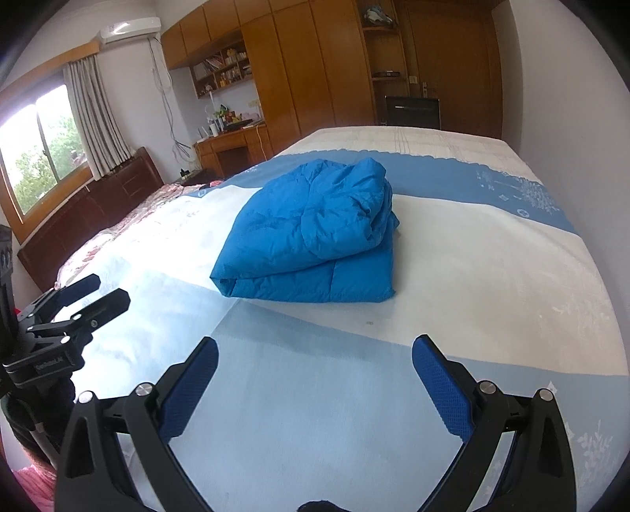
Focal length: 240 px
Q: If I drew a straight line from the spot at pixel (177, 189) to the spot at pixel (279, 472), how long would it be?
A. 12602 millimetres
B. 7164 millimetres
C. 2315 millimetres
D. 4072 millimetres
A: C. 2315 millimetres
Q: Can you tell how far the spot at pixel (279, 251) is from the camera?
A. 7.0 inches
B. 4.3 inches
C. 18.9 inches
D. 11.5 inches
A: D. 11.5 inches
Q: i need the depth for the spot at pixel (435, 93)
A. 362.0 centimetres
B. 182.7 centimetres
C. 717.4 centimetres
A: B. 182.7 centimetres
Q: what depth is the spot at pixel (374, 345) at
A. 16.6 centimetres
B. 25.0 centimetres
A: B. 25.0 centimetres
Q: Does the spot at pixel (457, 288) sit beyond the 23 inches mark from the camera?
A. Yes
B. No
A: B. No
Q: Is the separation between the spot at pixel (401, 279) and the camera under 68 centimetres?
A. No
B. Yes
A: B. Yes
